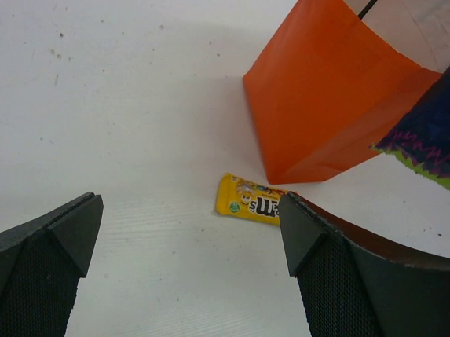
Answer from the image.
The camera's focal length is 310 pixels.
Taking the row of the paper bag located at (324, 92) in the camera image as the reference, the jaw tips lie below it.
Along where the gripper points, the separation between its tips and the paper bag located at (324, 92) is 20.0 cm.
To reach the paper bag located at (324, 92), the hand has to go right.
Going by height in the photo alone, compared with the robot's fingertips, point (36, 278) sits lower.
